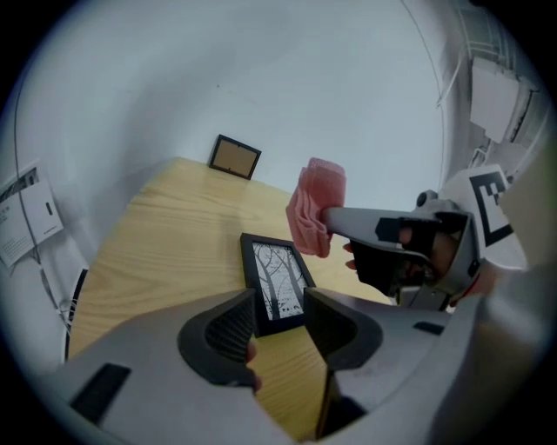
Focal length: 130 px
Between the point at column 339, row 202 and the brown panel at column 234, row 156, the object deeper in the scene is the brown panel at column 234, row 156.
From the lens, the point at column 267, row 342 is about 111 millimetres away.
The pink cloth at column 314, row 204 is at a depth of 132 millimetres.
